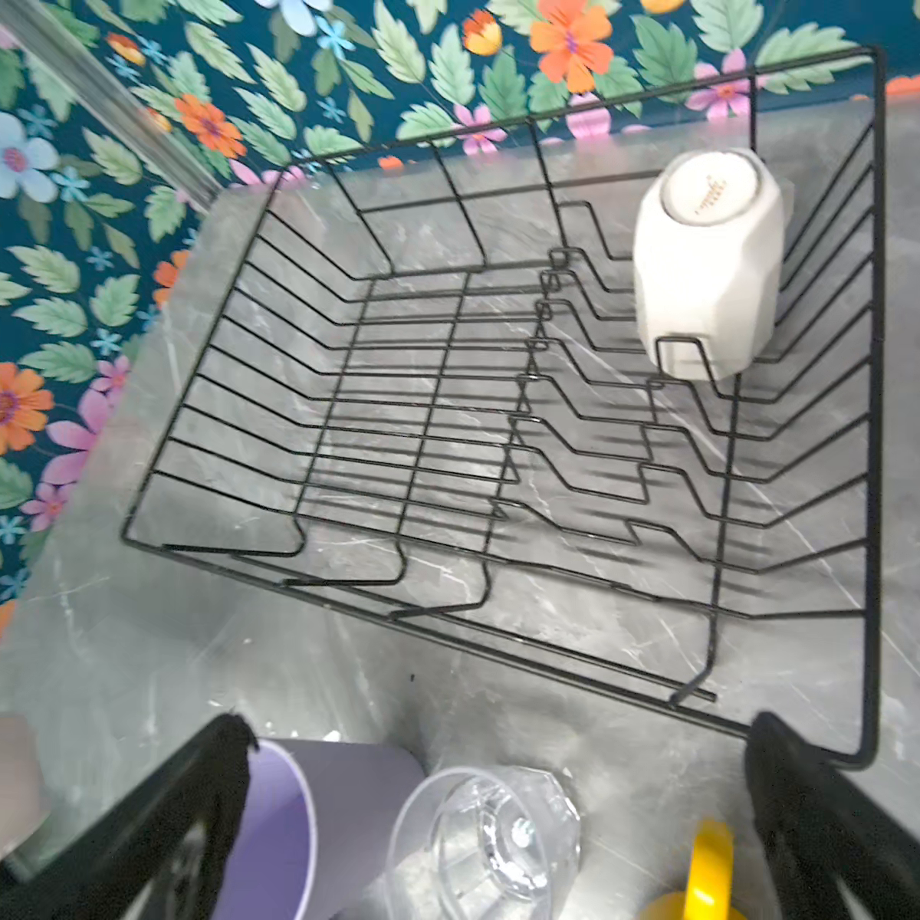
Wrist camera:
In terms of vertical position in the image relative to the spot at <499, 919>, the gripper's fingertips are further up.
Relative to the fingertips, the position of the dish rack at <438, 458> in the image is higher.
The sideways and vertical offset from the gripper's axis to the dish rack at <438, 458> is 1.5 inches left and 4.6 inches down.
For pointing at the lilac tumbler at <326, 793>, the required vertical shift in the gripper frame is down.
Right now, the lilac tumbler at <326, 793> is 7.9 inches from the gripper tips.
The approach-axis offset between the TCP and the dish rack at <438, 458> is 12.6 inches.
